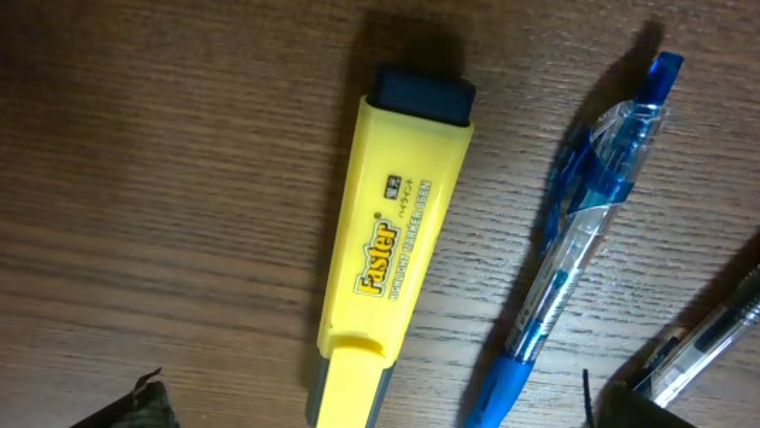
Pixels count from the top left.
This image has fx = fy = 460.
To swap the places of the highlighter @ 391,246 and the blue pen @ 560,268, which way in the image must the blue pen @ 560,268 move, left or right? Left
Sweeping sideways from the photo's centre, which direction gets you to the edge without ever passing the blue pen @ 560,268, right or left? Left
